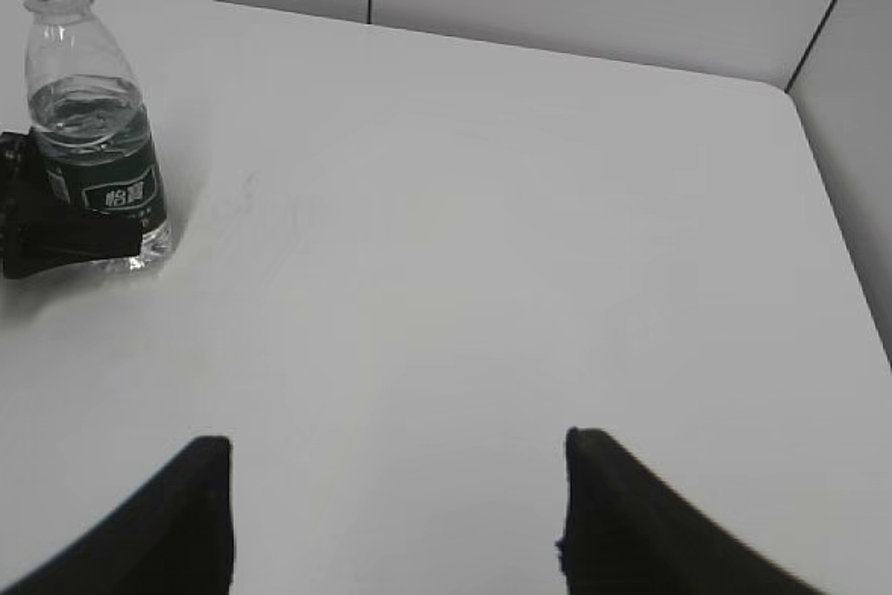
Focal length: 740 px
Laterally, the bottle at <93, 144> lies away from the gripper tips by 15.3 centimetres left.
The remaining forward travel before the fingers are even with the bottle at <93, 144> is 29.6 centimetres.
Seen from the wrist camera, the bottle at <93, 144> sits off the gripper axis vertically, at 0.4 centimetres up.
